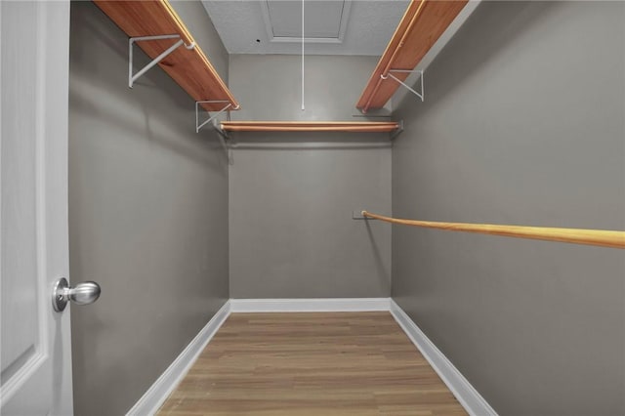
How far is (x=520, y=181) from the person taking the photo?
39.5 inches

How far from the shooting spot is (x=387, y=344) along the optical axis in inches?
77.0

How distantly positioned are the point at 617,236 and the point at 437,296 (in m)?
1.40

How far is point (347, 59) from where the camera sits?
8.44 ft

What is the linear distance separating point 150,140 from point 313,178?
148cm

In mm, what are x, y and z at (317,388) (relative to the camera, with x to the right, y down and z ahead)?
(29, 969, 1484)

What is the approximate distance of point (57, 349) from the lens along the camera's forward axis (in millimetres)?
489

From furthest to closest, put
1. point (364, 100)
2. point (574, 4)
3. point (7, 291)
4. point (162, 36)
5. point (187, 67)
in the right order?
point (364, 100) → point (187, 67) → point (162, 36) → point (574, 4) → point (7, 291)

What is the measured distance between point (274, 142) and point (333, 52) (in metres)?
0.97

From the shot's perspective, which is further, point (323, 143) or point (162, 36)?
point (323, 143)

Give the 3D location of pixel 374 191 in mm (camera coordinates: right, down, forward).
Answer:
(580, -151, 2580)

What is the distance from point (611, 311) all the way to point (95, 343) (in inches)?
61.4

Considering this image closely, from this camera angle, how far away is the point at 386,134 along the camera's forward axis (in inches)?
101

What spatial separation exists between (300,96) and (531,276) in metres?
2.23

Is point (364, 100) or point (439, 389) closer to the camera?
point (439, 389)

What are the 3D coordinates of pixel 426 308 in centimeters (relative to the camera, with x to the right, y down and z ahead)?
(74, 66, 181)

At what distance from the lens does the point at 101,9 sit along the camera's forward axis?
100cm

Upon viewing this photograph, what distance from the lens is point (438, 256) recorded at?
1.64m

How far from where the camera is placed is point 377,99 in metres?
2.23

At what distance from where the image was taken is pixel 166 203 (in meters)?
1.45

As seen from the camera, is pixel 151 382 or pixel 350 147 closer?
pixel 151 382

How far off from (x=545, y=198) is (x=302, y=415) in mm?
1345

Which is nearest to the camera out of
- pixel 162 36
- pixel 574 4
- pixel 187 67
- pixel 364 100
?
pixel 574 4
